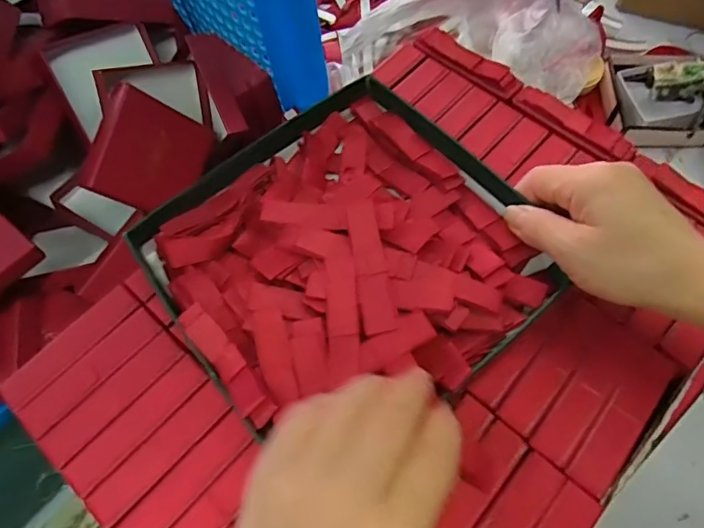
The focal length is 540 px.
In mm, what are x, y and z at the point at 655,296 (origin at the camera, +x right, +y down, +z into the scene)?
(142, 15, 252)

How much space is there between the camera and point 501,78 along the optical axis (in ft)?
1.295

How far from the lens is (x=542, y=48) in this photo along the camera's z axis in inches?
21.29

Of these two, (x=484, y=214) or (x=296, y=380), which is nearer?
(x=296, y=380)

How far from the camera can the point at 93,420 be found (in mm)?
300

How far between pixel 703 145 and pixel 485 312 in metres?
0.460

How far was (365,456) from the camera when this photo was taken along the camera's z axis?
20.1 centimetres

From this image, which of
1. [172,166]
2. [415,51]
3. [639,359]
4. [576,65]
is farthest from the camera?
[576,65]

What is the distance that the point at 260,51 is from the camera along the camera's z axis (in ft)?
1.572

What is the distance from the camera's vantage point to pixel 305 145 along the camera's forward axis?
0.343 metres

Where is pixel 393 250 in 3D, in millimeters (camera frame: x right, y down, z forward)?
(23, -8, 294)

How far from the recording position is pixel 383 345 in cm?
27.0

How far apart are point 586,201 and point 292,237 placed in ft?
0.509

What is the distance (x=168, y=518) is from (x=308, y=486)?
0.125 m

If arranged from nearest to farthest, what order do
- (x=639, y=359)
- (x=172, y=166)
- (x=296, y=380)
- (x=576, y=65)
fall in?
(x=296, y=380) → (x=639, y=359) → (x=172, y=166) → (x=576, y=65)

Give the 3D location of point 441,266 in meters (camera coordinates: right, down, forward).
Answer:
(0.049, 0.001, 0.297)

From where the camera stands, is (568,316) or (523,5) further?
(523,5)

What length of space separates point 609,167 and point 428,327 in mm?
118

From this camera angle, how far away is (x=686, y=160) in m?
0.591

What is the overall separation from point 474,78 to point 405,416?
11.04 inches

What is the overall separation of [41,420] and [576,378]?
11.86 inches

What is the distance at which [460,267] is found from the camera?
304 millimetres

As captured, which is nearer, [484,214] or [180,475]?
[180,475]
